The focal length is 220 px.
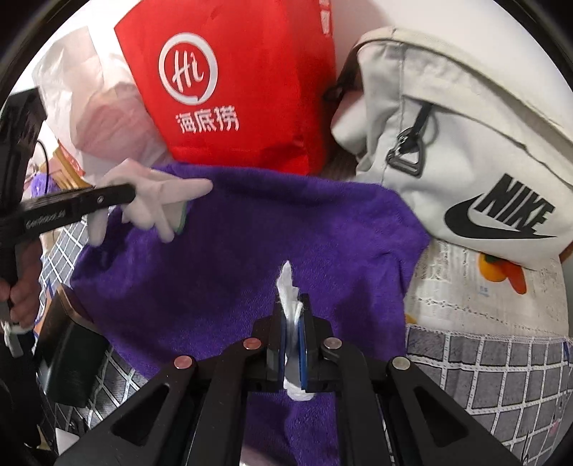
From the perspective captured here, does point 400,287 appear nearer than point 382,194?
Yes

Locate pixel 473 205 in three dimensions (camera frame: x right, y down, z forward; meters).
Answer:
(0.149, -0.031, 0.133)

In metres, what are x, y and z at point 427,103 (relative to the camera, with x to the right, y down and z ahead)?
(0.101, -0.105, 0.116)

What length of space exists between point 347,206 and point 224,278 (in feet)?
0.42

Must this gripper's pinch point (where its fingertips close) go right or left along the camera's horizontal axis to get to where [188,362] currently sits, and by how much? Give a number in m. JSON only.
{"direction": "left", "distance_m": 0.038}

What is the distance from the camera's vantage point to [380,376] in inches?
2.51

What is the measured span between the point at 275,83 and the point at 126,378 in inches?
11.84

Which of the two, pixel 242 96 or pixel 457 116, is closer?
pixel 457 116

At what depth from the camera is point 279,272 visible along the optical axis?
0.18 metres

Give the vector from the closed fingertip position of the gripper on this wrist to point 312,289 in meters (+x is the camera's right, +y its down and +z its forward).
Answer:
(0.016, -0.001, 0.041)

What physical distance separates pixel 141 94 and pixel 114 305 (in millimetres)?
265

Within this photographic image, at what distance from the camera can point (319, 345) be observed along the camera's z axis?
79 millimetres

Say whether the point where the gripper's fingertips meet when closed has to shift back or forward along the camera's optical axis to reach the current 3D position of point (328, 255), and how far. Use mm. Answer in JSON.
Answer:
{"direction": "forward", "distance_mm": 54}

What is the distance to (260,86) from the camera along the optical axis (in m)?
0.15

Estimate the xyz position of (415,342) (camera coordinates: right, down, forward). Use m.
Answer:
(0.095, 0.075, 0.137)

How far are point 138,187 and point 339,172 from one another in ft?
0.73

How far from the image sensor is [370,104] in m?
0.15

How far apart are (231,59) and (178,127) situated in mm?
128

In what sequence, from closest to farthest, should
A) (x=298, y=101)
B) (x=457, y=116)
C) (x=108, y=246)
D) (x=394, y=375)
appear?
(x=394, y=375)
(x=457, y=116)
(x=298, y=101)
(x=108, y=246)

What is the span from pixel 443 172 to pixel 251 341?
0.17 m

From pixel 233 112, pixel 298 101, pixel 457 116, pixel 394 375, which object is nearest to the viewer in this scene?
pixel 394 375

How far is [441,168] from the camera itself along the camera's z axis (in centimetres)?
13.5

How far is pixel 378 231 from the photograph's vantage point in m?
0.17

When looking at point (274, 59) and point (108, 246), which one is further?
point (108, 246)

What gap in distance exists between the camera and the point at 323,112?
0.19 m

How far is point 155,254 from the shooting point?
214mm

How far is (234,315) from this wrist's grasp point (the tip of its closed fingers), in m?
0.06
